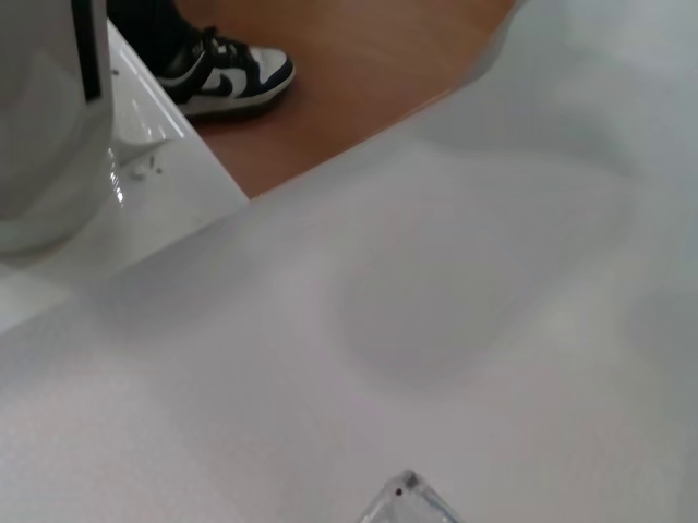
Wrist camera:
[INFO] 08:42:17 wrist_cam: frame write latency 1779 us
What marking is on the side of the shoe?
It has a dark swoosh on its side.

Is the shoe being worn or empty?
It is being worn on someone's foot.

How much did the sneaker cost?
Can't tell from the photo.

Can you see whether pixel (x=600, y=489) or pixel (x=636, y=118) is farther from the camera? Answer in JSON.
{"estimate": "pixel (x=636, y=118)"}

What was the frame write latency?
The frame write latency was 1779 us.

